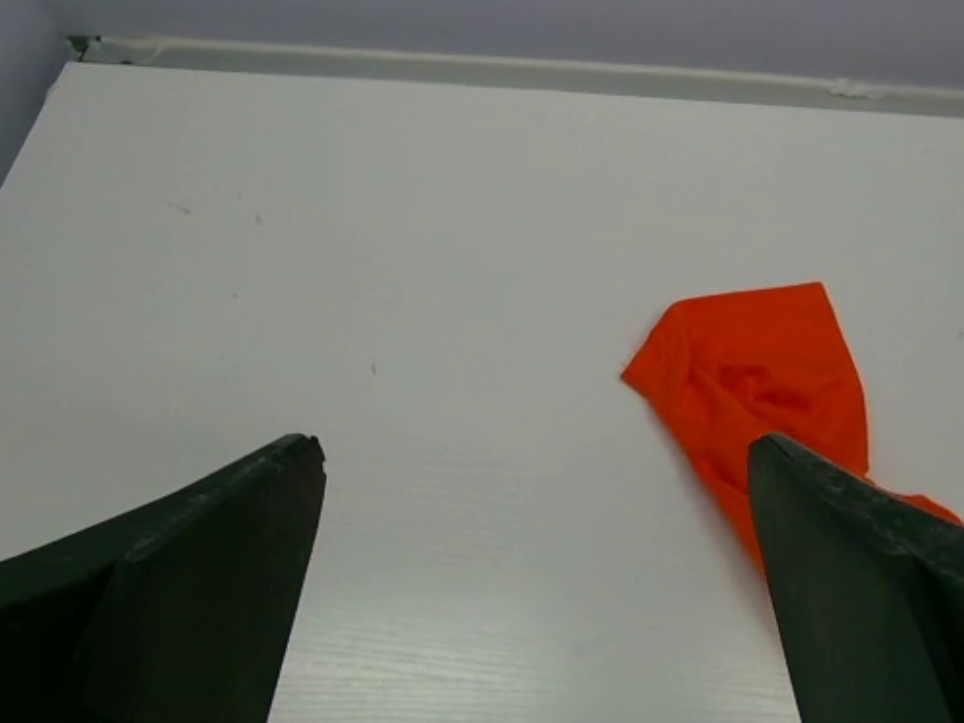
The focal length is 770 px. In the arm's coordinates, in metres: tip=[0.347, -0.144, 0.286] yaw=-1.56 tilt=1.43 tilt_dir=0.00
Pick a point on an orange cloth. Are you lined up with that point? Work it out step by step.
Orange cloth: at (738, 368)
Where the gripper would land, going straight down: (536, 676)
Gap right in the image ~ 0.117 m
Gap up in the image ~ 0.167 m
Image right, in the arm's axes = (cos(yaw), sin(yaw)) = (cos(-1.56), sin(-1.56)) = (0.011, -1.000)
Image up, in the arm's axes = (-sin(yaw), cos(yaw)) = (1.000, 0.011)
Move = gap right * image right + gap up * image up = 0.117 * (0.011, -1.000) + 0.167 * (1.000, 0.011) = (0.168, -0.115) m
New position = tip + move = (0.347, -0.144) + (0.168, -0.115) = (0.515, -0.259) m
Length of the move = sqrt(0.168**2 + (-0.115)**2) = 0.204 m
Lined up (within 0.02 m)? 0.204 >= 0.02, so no
